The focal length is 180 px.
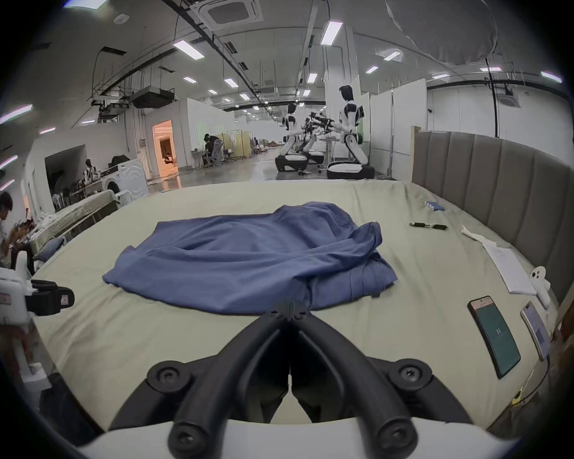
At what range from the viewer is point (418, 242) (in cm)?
36.0

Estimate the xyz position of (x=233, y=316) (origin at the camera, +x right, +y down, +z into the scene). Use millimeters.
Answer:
(-76, 125, 225)

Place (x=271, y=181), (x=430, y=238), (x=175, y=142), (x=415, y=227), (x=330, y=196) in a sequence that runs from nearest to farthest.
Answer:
1. (x=430, y=238)
2. (x=415, y=227)
3. (x=330, y=196)
4. (x=271, y=181)
5. (x=175, y=142)

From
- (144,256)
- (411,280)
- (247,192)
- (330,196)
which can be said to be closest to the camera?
(411,280)

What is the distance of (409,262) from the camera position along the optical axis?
303mm

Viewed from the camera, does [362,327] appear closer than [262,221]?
Yes

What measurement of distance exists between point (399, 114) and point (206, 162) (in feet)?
22.029

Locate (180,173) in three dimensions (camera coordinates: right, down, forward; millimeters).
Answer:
(-4143, -2168, 5806)

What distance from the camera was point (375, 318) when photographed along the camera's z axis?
0.684 ft

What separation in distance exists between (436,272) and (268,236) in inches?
15.20

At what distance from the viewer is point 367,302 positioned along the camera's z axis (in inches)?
9.27

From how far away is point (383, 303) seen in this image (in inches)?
8.99

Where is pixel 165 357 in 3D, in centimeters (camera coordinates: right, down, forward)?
(-16.0, 16.9, 15.4)

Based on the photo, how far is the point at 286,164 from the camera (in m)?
3.696

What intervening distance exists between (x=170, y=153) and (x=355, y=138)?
763.9 cm

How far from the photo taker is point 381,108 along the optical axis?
8.931ft

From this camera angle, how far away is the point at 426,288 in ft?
0.777

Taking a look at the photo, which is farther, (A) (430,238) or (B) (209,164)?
(B) (209,164)

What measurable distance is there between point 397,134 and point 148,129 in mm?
8880

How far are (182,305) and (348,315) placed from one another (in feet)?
0.837

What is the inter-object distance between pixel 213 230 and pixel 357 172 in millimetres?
2309

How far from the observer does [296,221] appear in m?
0.414

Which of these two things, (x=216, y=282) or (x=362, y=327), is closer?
(x=362, y=327)
